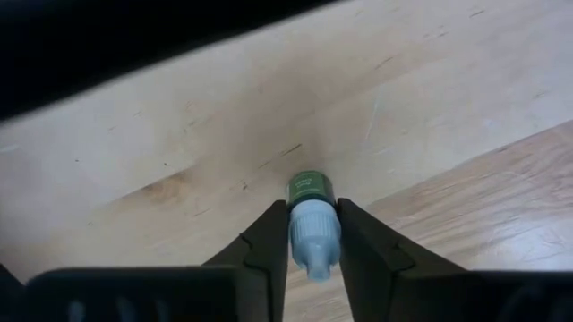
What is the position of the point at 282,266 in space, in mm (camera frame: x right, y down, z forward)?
(-2, 30, 85)

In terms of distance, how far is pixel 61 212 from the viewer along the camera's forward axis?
5.26 inches

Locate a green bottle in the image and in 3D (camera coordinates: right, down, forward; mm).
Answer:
(312, 215), at (7, 16, 93)

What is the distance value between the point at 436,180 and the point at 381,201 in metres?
0.03

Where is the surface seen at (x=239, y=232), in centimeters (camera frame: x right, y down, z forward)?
(-2.3, 3.2, 13.7)

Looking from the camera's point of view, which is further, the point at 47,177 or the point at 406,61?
the point at 47,177

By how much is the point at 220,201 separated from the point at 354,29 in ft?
0.29

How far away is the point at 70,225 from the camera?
5.37 inches

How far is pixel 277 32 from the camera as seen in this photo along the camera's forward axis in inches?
4.05

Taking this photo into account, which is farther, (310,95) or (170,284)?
(310,95)

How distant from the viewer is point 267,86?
110mm

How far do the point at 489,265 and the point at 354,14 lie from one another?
135 mm

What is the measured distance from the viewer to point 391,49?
0.343 feet

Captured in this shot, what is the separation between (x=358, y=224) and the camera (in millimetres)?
83

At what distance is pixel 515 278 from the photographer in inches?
1.34

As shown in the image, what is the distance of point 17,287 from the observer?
0.15 meters

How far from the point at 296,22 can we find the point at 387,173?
0.07 meters

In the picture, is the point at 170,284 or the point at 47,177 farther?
the point at 47,177
